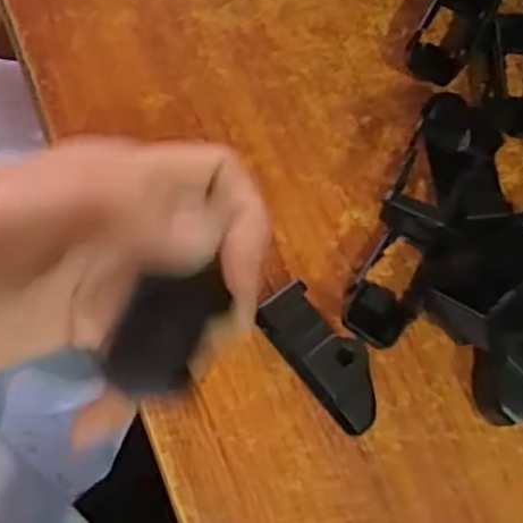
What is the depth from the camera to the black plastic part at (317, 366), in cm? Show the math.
Edges: (272, 294), (375, 417)
True size across the line of sight ≈ 5.3 cm
Size in the image = sqrt((375 - 272)^2 + (417 - 294)^2) = 160 px
Focal length ≈ 730 px
Distance from the camera = focal length * true size / size in the image = 730 * 5.3 / 160 = 24.2 cm
